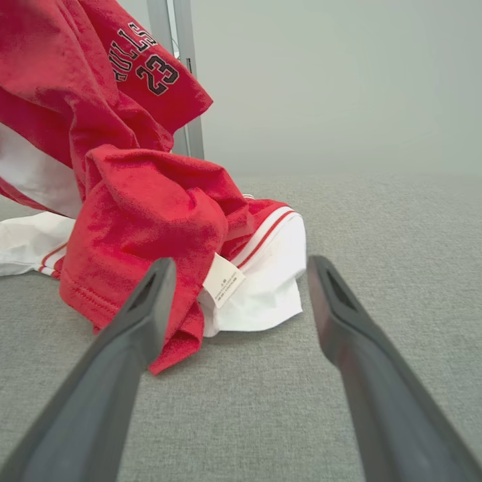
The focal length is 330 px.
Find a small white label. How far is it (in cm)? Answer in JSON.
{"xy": [225, 276], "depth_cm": 22.0}
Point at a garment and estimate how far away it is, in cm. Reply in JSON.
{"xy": [29, 89], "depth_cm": 19.3}
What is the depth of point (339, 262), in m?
0.305
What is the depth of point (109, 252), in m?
0.220
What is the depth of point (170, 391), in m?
0.213
